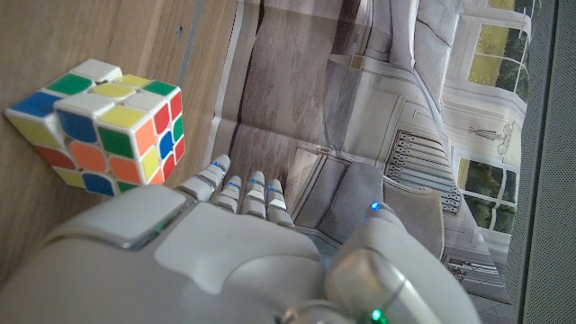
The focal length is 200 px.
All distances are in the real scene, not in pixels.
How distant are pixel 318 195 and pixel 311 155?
0.08 meters

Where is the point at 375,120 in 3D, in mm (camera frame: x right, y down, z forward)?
(200, -94, 435)

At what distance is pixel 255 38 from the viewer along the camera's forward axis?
436 millimetres

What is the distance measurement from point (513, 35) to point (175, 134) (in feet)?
2.82

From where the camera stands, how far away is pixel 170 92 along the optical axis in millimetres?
130

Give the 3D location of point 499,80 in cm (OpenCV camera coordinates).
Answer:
(58.5, -21.7, 54.4)

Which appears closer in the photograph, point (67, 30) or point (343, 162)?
point (67, 30)

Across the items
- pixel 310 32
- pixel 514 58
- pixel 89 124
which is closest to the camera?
pixel 89 124

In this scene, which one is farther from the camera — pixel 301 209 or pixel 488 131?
pixel 488 131

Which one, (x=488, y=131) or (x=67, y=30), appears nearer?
(x=67, y=30)

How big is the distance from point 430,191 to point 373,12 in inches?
14.79

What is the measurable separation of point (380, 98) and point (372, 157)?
4.68 inches

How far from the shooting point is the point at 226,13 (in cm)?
38.2

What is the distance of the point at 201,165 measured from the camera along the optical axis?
1.422 ft

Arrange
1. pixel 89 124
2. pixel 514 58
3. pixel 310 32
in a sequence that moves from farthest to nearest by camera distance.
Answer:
pixel 514 58
pixel 310 32
pixel 89 124

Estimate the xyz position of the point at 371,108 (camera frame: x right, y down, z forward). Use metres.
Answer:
(0.189, -0.117, 0.432)

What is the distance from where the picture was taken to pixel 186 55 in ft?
0.85

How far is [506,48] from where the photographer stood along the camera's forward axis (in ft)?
1.78

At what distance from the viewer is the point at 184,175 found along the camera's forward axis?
13.84 inches

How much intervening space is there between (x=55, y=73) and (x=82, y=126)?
41 millimetres

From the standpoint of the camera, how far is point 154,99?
0.12 m

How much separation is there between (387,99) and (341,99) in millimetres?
96

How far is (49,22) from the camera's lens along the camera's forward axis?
0.10 metres
